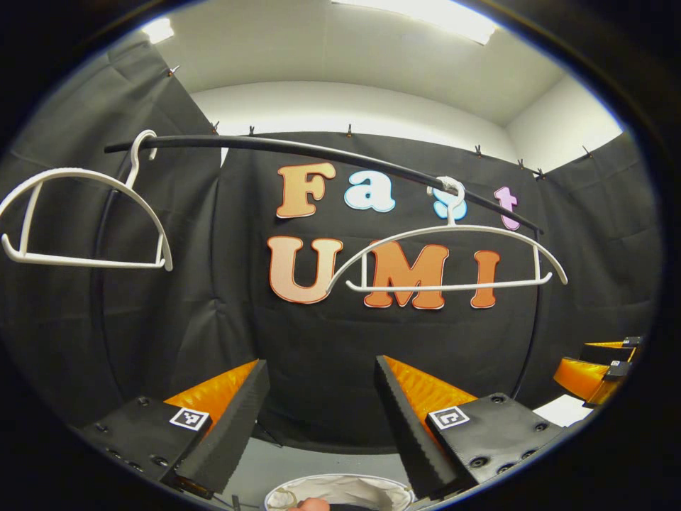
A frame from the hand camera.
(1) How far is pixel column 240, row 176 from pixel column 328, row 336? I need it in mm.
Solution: roughly 995 mm
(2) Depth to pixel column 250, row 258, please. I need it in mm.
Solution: roughly 1020 mm
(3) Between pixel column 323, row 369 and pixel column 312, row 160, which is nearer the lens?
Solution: pixel column 323, row 369
